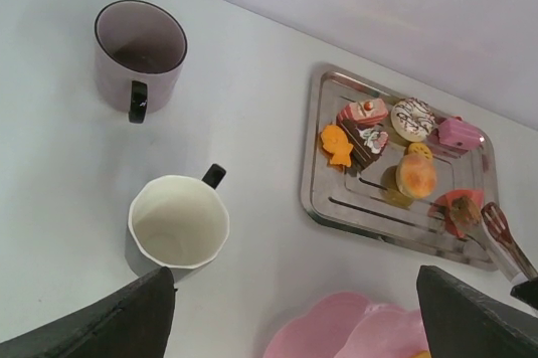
The TCP must translate sideways to align with the mauve mug located at (140, 35), by 0.18 m to the left.
In the gripper's forward direction, the gap from the tips to the mauve mug located at (140, 35) measures 0.39 m.
Lining my fingers up with the white mug located at (178, 221) takes a sideways move of 0.12 m to the left.
